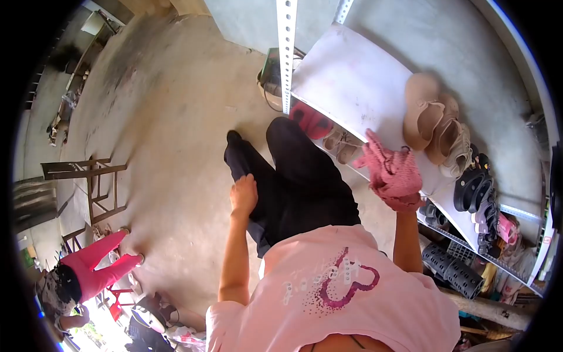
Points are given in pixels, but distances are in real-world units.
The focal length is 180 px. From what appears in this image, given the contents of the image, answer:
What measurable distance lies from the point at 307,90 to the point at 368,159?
22.3 cm

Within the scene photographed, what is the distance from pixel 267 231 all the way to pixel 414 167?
0.418m

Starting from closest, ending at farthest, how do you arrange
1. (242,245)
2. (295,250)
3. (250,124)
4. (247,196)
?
(295,250)
(242,245)
(247,196)
(250,124)

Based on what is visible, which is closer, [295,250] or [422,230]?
[295,250]

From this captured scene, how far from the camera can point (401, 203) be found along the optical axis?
1.046 feet

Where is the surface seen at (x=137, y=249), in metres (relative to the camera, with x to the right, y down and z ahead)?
(-1.446, 0.594, 1.190)

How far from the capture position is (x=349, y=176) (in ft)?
3.628

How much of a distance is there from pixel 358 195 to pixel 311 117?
0.621 m

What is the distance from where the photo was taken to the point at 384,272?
218 mm

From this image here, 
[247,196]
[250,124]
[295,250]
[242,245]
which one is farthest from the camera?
[250,124]

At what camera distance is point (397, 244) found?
364 mm

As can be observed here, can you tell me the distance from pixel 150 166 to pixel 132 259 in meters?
1.017

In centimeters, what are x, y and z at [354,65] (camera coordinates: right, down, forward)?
(17.7, -32.9, 38.3)

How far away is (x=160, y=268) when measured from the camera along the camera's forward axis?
120.9cm

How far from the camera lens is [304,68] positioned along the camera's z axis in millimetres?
384

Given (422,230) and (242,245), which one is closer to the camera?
(242,245)

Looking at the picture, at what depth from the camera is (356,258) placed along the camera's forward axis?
25.5cm

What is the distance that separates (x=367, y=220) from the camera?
118.8 centimetres

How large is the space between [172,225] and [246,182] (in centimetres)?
106.6

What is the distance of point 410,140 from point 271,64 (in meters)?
0.787

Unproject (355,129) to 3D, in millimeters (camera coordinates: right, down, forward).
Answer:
(166, -144, 415)

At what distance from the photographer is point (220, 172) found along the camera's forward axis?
3.708ft
